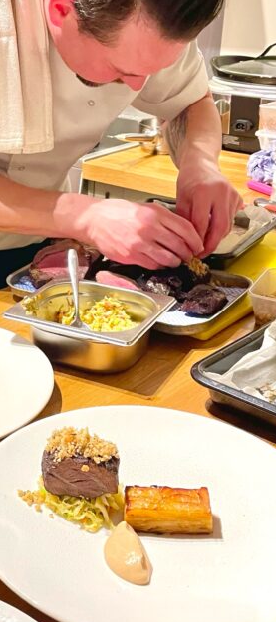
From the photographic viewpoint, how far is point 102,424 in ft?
2.95

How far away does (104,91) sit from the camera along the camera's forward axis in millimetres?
1457

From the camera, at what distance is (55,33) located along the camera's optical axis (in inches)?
48.2

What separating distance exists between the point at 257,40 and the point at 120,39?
2.02m

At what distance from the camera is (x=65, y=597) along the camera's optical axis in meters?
0.65

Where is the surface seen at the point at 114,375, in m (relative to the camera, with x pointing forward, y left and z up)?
(1.10, 0.04, -0.10)

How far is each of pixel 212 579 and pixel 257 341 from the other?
48 centimetres

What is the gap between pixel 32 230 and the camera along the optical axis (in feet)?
4.26

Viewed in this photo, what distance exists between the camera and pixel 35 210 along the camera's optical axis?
50.5 inches

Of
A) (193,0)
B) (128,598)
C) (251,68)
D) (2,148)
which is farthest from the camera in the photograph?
(251,68)

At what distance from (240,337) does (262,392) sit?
0.15m

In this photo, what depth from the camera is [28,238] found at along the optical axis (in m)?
1.59

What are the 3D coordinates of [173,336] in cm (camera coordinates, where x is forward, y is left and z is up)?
(123, -6, -4)

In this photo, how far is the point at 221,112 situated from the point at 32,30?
1.43 m

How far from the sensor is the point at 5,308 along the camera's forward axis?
1.29 metres

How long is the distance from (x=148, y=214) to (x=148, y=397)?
355 mm

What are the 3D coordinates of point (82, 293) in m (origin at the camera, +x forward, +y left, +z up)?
(1.20, 0.09, 0.03)

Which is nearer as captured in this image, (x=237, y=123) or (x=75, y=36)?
(x=75, y=36)

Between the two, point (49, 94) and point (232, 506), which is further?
point (49, 94)

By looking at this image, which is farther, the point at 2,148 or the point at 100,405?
the point at 2,148

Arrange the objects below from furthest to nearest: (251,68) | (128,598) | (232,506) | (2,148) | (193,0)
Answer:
1. (251,68)
2. (2,148)
3. (193,0)
4. (232,506)
5. (128,598)

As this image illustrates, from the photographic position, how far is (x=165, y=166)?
92.6 inches

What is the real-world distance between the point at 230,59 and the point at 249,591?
2.44m
